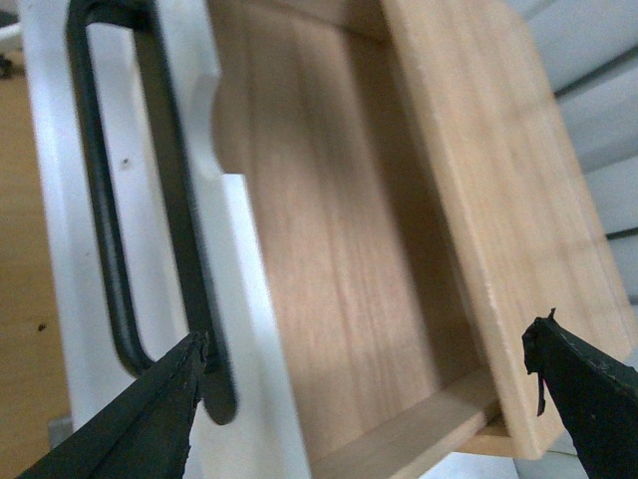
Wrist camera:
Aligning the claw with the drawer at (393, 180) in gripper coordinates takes 5.0 centimeters to the right and 4.5 centimeters down.
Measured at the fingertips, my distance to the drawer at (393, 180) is 23.5 centimeters.
